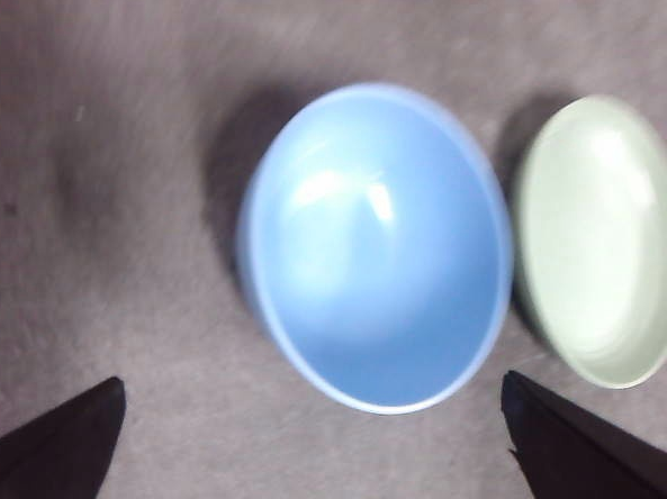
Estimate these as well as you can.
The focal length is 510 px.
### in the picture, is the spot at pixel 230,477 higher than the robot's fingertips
No.

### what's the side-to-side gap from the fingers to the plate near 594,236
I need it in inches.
About 8in to the right, I think.

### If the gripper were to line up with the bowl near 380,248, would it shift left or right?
Right for the bowl near 380,248.

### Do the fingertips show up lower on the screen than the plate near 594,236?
Yes.

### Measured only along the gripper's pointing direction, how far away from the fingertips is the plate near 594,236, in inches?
Close to 10in.

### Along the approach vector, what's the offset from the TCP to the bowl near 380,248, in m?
Still 0.15m.

